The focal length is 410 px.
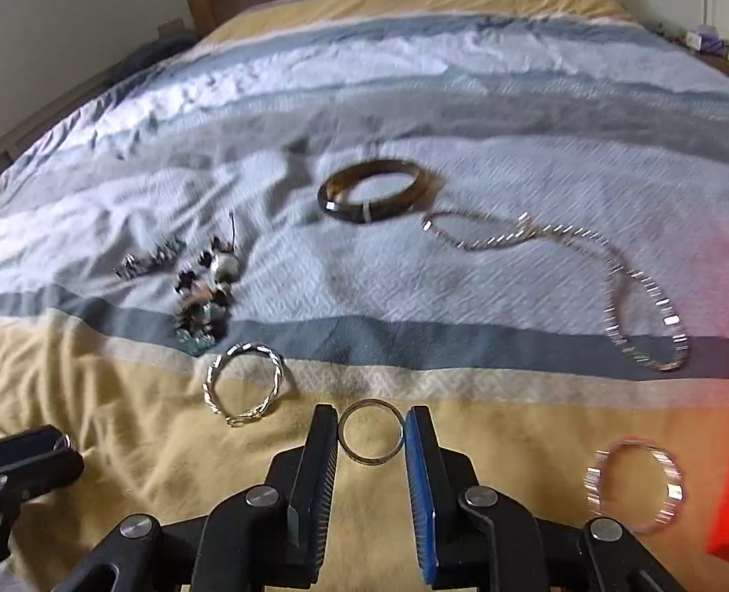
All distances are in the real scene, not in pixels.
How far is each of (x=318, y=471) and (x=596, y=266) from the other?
16.9 centimetres

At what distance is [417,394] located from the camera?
157mm

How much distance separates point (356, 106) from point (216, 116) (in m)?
0.22

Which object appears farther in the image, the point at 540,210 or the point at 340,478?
the point at 540,210

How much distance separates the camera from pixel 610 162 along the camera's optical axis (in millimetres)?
246

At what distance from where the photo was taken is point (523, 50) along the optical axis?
0.54 meters

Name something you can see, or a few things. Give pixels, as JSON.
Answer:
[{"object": "gold band ring", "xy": [370, 440]}]

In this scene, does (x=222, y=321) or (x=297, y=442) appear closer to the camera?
(x=297, y=442)

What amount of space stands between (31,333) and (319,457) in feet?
0.90

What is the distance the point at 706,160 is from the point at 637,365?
0.23 metres

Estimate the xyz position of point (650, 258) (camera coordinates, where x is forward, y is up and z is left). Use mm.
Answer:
(180, 22, -151)

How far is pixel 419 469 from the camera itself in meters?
0.09

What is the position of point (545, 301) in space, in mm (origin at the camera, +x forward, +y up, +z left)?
(176, -2, -82)

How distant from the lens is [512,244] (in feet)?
0.68

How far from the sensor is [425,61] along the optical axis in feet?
1.77

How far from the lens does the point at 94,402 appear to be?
183 millimetres

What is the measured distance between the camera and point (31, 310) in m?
0.25

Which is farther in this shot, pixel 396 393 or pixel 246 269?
pixel 246 269
